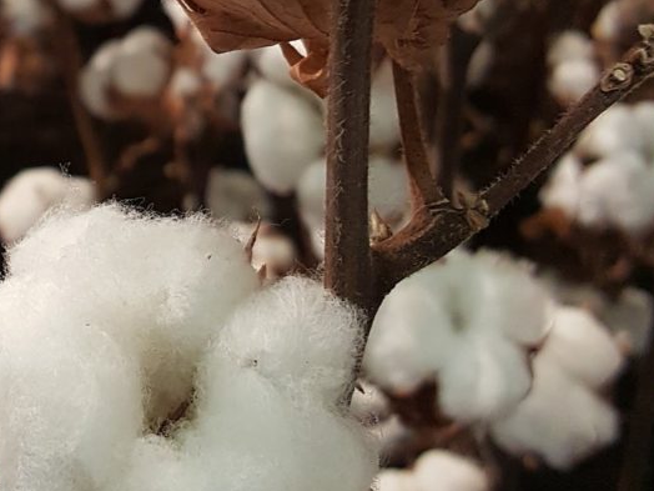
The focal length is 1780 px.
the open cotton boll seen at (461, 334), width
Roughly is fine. 7 cm
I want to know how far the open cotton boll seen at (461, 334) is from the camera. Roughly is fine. 62 cm
